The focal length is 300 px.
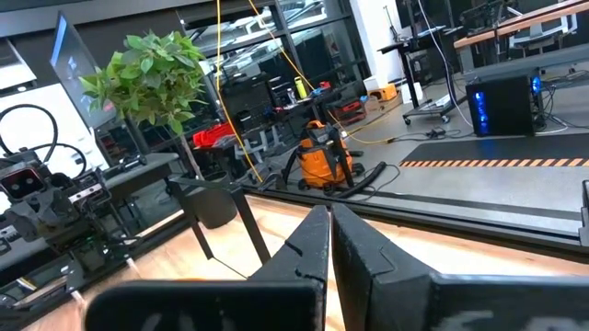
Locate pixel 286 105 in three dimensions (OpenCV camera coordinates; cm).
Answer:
(-15.1, -65.1, 317.0)

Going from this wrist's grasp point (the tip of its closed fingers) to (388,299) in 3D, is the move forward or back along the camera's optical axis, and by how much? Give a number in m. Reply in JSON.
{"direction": "back", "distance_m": 0.057}

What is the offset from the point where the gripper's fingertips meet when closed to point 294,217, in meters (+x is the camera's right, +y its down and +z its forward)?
(-0.024, 0.080, 0.476)

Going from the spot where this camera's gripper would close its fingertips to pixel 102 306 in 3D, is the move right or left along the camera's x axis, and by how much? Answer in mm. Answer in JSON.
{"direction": "left", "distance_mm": 35}

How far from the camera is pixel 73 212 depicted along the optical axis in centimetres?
49.6

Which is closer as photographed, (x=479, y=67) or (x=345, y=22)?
(x=479, y=67)

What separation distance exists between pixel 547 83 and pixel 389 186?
6.858ft

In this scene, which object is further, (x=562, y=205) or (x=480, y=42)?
(x=480, y=42)

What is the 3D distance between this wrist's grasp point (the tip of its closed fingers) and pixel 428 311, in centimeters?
7.0

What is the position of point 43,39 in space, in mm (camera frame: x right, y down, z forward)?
(-2358, -1164, 2726)

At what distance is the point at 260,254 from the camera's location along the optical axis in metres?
0.277

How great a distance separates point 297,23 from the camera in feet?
14.831

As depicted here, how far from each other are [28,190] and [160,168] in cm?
54.5

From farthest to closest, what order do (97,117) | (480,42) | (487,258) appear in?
(480,42), (97,117), (487,258)

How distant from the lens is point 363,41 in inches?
192.04

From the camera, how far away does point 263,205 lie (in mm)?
702

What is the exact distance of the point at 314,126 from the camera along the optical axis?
2.879 meters

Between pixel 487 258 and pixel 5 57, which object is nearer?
pixel 487 258

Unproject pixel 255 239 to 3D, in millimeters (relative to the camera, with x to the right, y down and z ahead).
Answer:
(-41, 66, 273)

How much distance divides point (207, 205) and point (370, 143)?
3.406m

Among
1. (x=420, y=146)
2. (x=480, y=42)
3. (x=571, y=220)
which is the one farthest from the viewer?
(x=420, y=146)

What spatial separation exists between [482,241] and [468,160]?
97.86 inches

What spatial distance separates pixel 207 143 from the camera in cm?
296.1

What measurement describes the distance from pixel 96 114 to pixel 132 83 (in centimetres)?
73.2

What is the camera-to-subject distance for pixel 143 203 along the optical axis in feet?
13.254

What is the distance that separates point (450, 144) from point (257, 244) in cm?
305.8

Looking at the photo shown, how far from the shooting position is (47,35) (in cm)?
275.3
